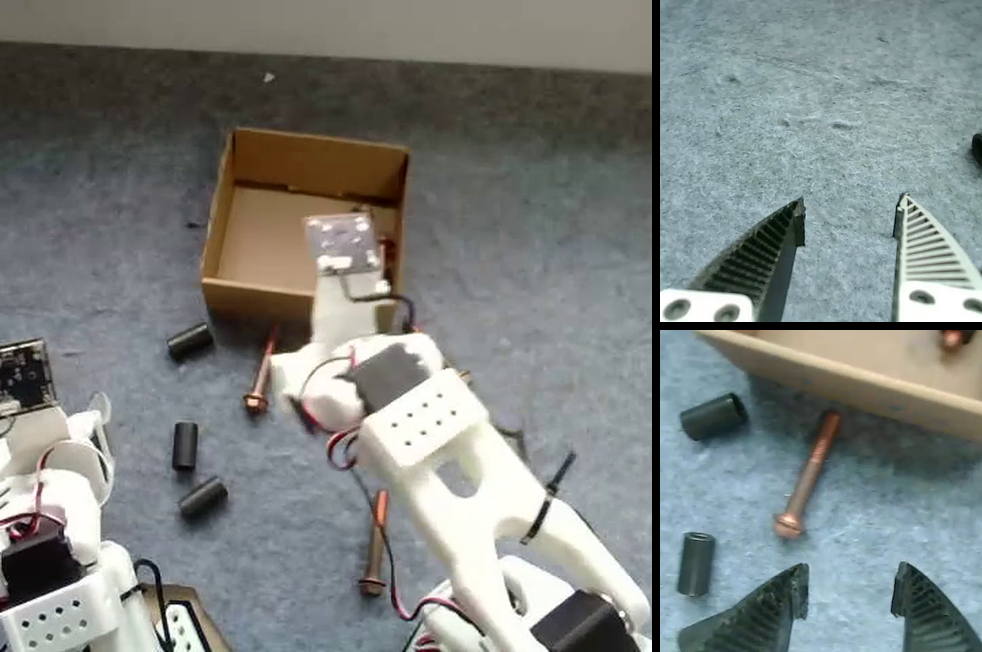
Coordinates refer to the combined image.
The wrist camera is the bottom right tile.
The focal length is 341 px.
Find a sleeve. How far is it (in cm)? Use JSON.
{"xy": [696, 562], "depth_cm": 19.5}
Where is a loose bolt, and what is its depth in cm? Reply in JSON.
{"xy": [810, 475], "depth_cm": 18.8}
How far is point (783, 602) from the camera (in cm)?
10.5
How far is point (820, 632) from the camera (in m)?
0.198
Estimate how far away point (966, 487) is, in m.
0.182
